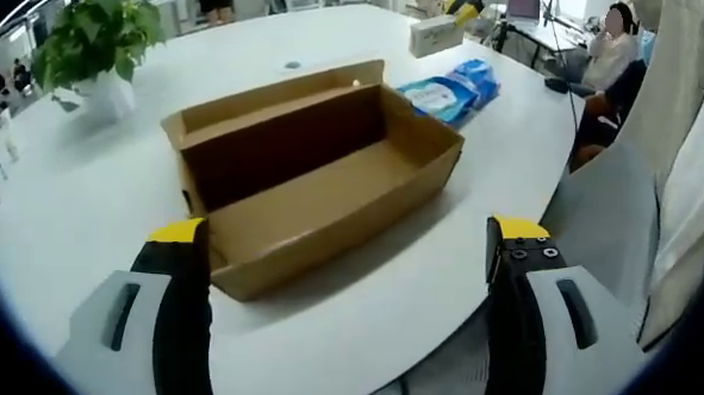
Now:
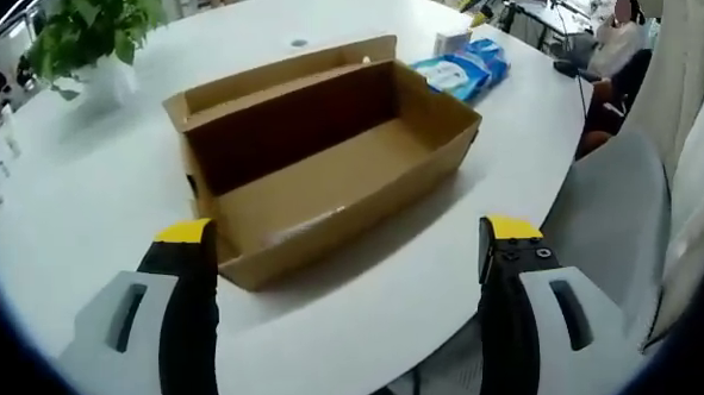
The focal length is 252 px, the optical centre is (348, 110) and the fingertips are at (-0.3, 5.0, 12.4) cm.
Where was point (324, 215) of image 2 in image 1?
[314, 230]
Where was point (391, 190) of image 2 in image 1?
[375, 208]
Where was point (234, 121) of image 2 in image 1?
[228, 141]
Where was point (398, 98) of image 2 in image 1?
[385, 120]
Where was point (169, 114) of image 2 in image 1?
[167, 133]
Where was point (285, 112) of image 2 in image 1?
[276, 133]
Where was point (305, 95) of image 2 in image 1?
[297, 117]
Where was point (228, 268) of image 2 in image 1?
[221, 276]
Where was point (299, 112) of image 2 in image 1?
[290, 134]
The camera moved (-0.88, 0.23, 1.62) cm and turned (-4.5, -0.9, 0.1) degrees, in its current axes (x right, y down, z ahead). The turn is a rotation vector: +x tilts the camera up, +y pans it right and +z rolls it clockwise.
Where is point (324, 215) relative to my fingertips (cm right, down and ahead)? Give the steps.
Match in image 1: (314, 230)
Lens distortion: small
With the camera's turn undone = (314, 230) rotated by (4.5, 0.9, -0.1) degrees = (319, 206)
Shift in y = 206 - 215 = -9 px, too small to triangulate
Depth by eye ~ 25.4 cm
Right of the camera ~ -2.6 cm
Down from the camera ~ 11.2 cm
From the fingertips = (right, down, depth) - fingertips = (-2.6, 11.2, 25.4) - (-0.3, 5.0, 12.4) = (-2.3, 6.2, 13.0) cm
Between the fingers? no
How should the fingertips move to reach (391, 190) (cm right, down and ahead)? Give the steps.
Match in image 1: (375, 208)
Lens distortion: small
With the camera's turn undone = (375, 208) rotated by (4.5, 0.9, -0.1) degrees = (378, 186)
Shift in x = 378 - 391 = -13 px
Pixels from centre = 378 - 348 = 30 px
Depth = (focal length * move right - pixels from centre * move ahead) / shift = (252 * (-0.88) - 30 * 1.62) / (-13) = (-221.76 - 48.6) / (-13) = -270.36 / (-13) = 20.8 cm
Right of the camera ~ 3.7 cm
Down from the camera ~ 6.9 cm
From the fingertips = (right, down, depth) - fingertips = (3.7, 6.9, 20.8) - (-0.3, 5.0, 12.4) = (4.0, 1.9, 8.4) cm
Between the fingers? no
